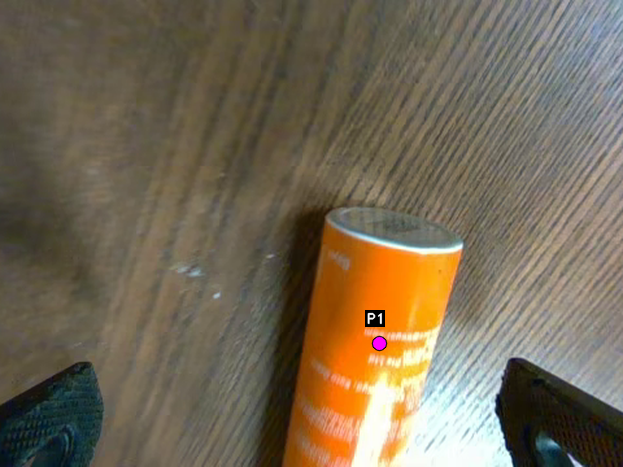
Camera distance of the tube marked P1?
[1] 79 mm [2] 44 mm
1
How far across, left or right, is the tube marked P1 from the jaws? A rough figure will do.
right by 15 mm
